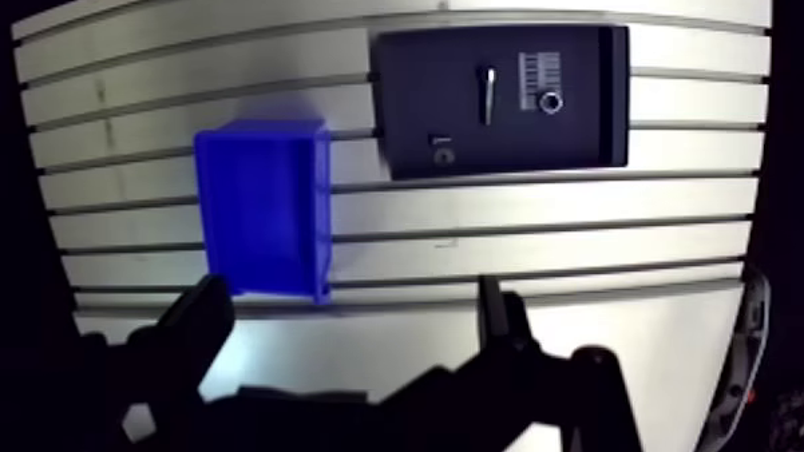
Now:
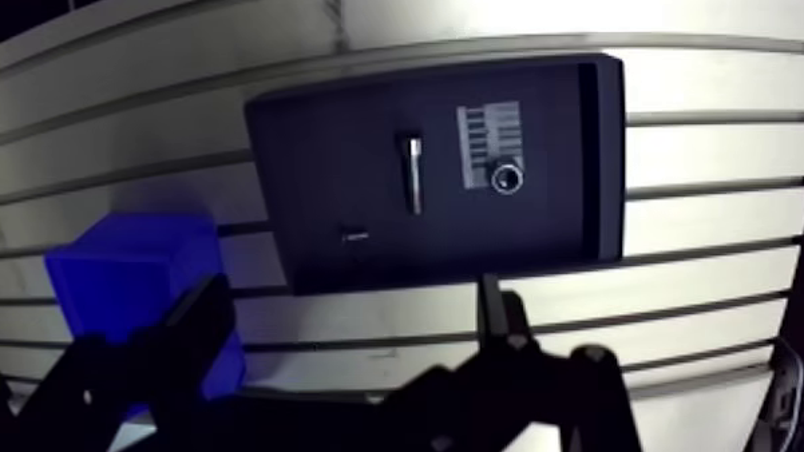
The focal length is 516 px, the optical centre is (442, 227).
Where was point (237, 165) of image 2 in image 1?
[354, 85]
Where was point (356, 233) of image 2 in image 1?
[443, 137]
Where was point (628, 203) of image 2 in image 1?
[631, 130]
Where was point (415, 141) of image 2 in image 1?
[492, 70]
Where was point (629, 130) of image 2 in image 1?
[632, 78]
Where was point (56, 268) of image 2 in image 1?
[204, 145]
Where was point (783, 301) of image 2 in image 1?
[748, 224]
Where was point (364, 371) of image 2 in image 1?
[429, 259]
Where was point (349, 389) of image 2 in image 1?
[417, 277]
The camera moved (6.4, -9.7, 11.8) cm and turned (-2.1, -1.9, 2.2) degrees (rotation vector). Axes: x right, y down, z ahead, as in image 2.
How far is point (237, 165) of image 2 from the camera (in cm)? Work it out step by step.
Match in image 1: (354, 85)
Lens distortion: too large to triangulate
Depth by eye ≈ 30.8 cm
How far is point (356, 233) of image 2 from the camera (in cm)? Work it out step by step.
Match in image 1: (443, 137)
Lens distortion: small
With the camera's turn undone = (443, 137) rotated by (2.1, 1.9, -2.2) degrees = (456, 117)
Parallax in y = 117 − 233 = -116 px
Pixels from centre = 117 − 227 = -110 px
Depth = (focal length × move down − pixels from centre × move ahead) / parallax = (516 × (-9.7) − (-110) × 11.8) / (-116) = (-5005.2 − (-1298)) / (-116) = -3707.2 / (-116) = 32.0 cm
